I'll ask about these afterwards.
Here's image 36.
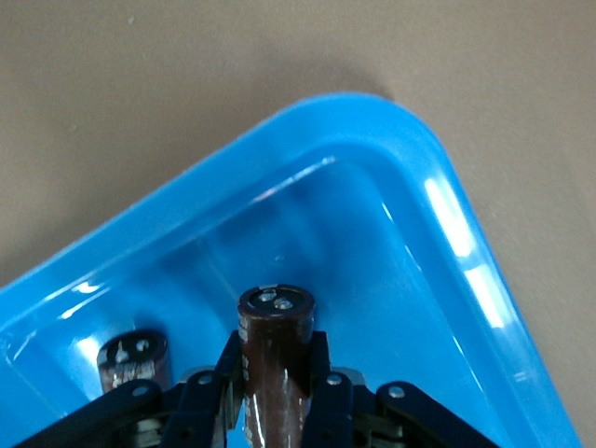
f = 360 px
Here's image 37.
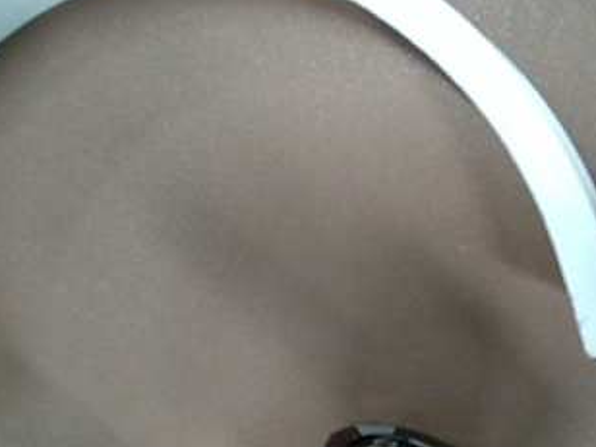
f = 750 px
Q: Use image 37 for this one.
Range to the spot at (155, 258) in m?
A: 0.155 m
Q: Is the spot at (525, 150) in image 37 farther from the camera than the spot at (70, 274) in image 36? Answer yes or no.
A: No
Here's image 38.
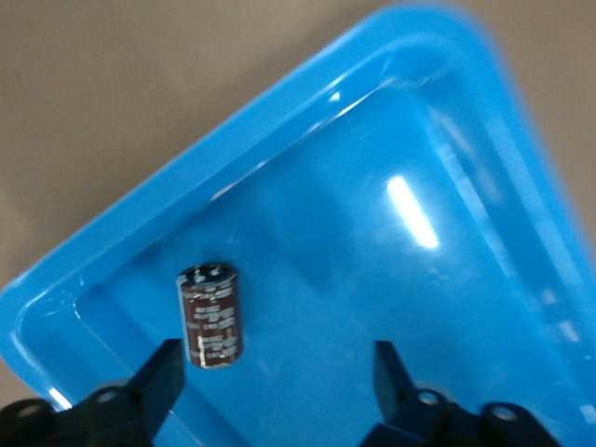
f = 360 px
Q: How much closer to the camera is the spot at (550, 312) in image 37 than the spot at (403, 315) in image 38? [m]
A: 0.066 m
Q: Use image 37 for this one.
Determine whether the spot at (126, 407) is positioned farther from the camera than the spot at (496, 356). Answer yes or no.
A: Yes
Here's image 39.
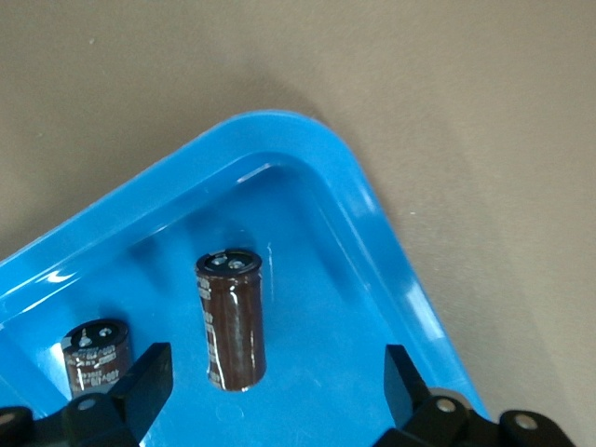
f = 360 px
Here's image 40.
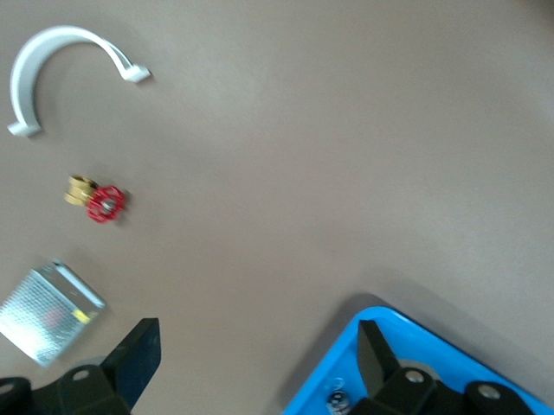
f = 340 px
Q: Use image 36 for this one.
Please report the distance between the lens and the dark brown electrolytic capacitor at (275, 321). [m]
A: 0.130 m
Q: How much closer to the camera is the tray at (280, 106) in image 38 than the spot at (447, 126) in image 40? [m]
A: 0.271 m
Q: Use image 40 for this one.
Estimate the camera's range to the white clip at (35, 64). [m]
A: 0.436 m
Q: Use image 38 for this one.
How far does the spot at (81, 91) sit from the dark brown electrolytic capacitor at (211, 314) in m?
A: 0.123 m
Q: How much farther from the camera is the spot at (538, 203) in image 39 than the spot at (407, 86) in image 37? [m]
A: 0.025 m
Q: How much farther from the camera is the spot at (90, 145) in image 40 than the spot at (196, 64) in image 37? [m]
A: 0.308 m
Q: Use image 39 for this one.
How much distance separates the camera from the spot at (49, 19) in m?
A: 0.149 m
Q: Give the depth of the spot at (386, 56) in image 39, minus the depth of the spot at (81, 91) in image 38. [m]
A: -0.026 m
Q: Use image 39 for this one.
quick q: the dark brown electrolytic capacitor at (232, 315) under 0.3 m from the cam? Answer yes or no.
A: Yes
